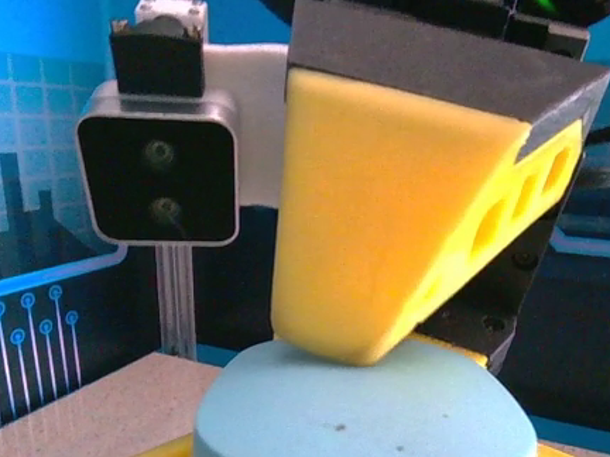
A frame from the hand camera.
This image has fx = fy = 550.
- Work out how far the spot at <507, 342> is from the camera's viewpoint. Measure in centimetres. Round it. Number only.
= 14
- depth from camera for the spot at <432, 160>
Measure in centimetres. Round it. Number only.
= 7
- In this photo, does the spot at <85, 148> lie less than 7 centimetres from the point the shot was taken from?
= No.
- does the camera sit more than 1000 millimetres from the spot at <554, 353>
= No.
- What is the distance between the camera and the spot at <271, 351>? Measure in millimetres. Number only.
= 81
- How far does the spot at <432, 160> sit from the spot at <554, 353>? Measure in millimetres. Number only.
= 628
